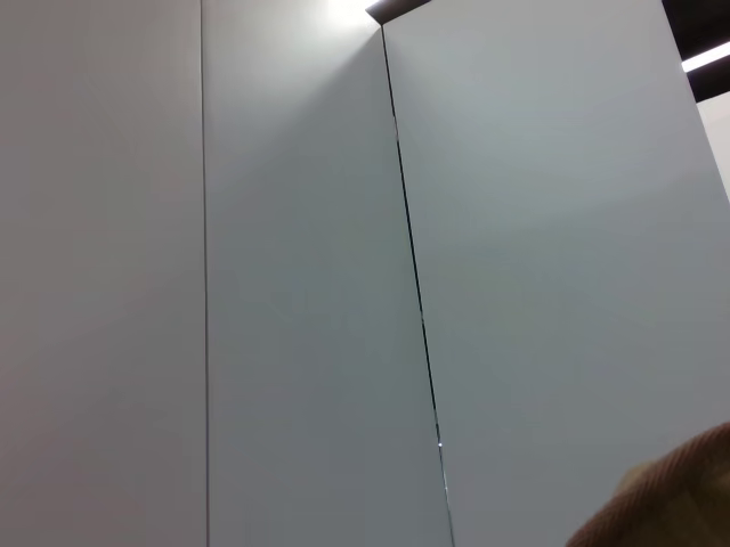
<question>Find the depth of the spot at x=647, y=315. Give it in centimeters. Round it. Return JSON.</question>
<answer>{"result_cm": 82}</answer>
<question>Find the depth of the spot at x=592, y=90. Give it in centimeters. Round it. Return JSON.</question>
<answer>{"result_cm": 92}</answer>
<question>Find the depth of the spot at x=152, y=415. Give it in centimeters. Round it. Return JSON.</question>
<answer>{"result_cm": 54}</answer>
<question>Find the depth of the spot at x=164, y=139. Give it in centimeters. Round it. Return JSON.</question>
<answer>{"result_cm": 64}</answer>
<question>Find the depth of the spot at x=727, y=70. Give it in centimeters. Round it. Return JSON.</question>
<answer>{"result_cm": 311}</answer>
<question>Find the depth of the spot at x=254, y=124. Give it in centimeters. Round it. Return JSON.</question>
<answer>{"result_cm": 77}</answer>
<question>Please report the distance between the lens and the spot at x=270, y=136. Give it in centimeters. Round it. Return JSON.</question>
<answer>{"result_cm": 79}</answer>
